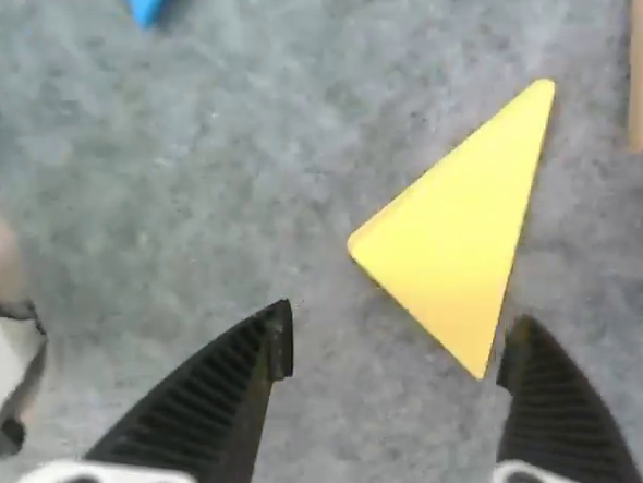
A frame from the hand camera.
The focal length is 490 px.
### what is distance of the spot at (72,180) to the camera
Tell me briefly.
About 14.7 centimeters.

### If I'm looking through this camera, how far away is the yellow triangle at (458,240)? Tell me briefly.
Roughly 14.6 centimeters from the viewpoint.

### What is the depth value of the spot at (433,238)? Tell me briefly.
About 14.6 centimeters from the camera.

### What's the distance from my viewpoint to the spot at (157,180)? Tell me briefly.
14.8 centimeters.

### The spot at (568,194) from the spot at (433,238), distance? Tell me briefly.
Approximately 4.4 centimeters.

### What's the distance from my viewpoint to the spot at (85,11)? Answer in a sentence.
It's roughly 12.7 centimeters from the lens.

